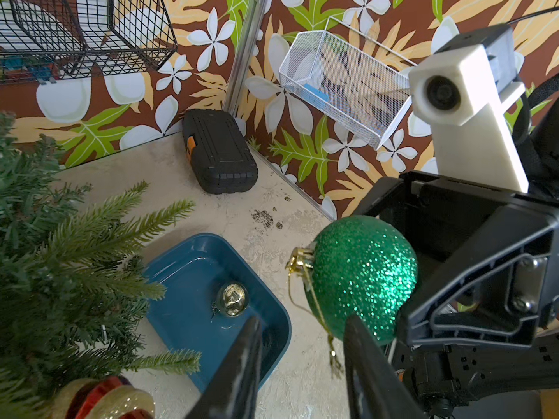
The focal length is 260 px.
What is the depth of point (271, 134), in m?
0.84
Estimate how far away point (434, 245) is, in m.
0.18
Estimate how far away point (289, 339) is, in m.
0.43
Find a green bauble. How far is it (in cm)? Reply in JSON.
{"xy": [363, 254], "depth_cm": 11.4}
